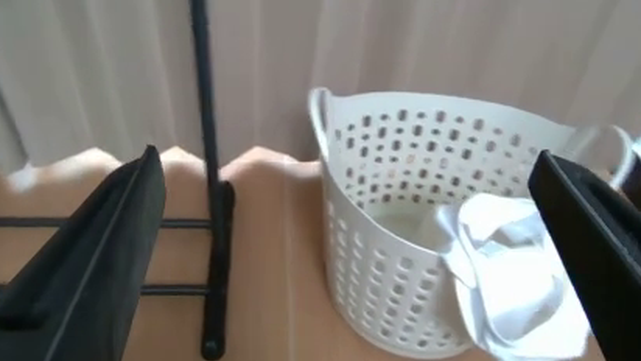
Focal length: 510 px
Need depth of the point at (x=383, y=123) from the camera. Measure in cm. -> about 92.2cm
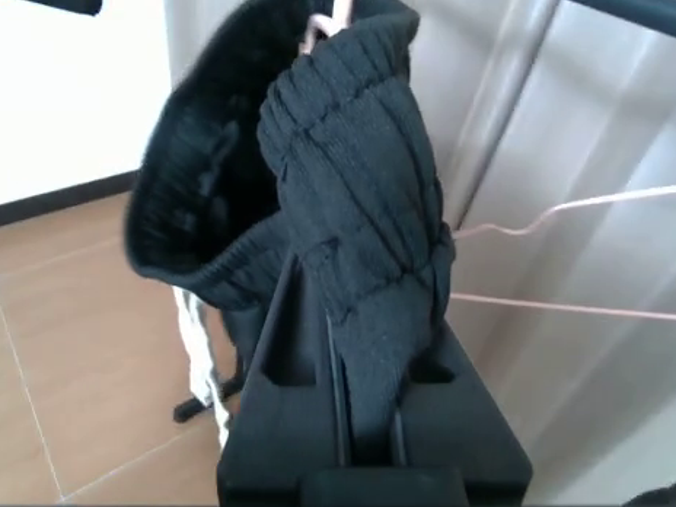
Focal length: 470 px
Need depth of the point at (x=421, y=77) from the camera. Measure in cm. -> about 84.8cm
